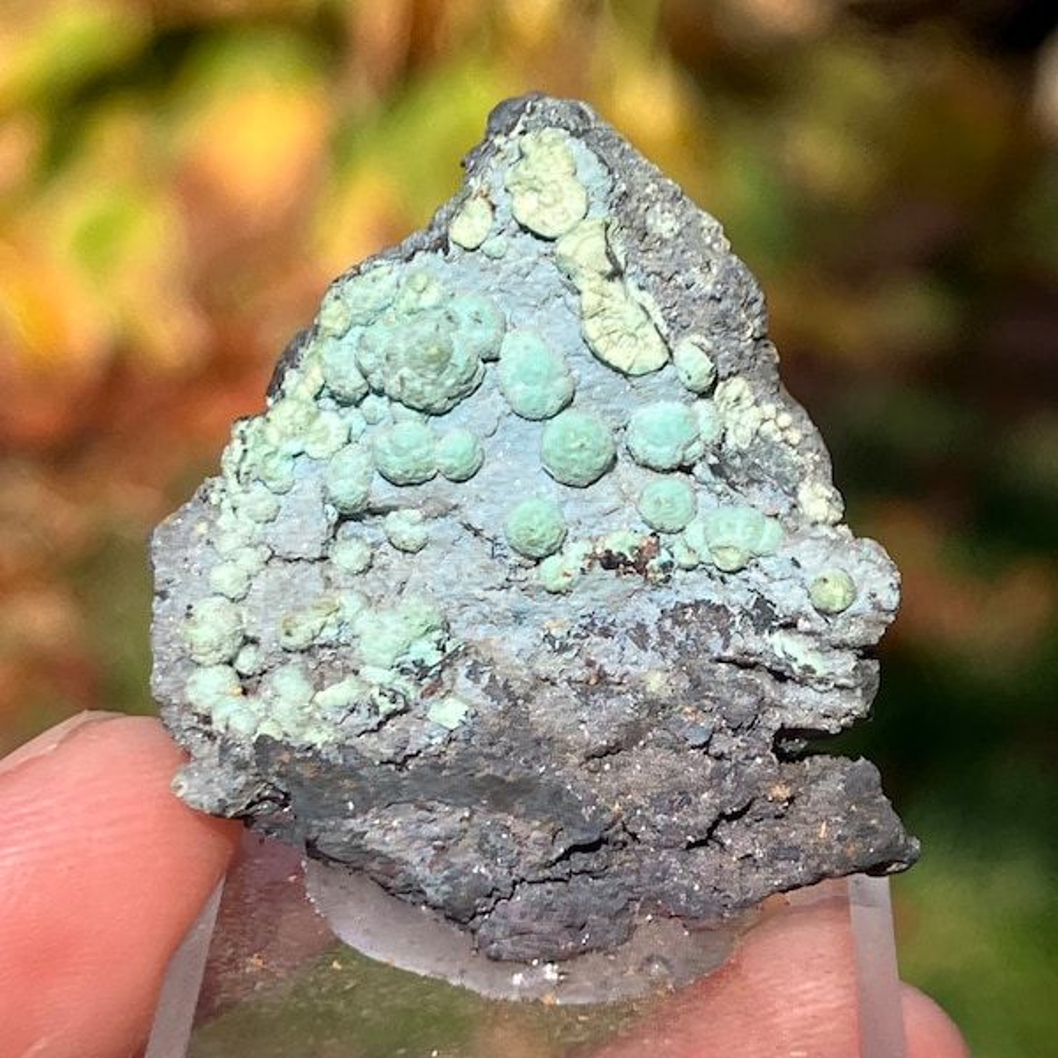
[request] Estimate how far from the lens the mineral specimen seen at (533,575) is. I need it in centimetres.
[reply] 9 cm
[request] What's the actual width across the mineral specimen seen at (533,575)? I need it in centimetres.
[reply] 3 cm
